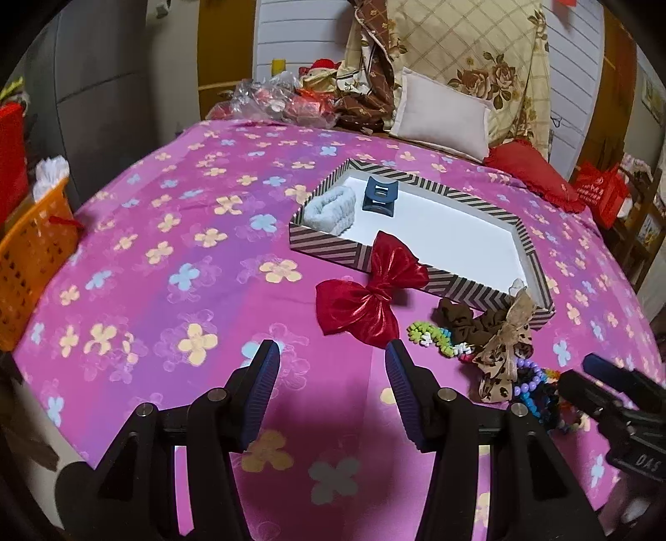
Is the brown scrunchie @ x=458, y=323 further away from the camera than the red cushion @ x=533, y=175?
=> no
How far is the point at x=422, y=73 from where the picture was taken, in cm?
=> roughly 78.1 centimetres
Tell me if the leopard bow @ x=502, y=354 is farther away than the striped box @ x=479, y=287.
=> no
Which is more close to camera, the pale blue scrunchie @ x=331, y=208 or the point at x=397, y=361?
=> the point at x=397, y=361
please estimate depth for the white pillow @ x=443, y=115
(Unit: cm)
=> roughly 77.7 centimetres
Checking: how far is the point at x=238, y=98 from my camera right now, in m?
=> roughly 0.651 metres
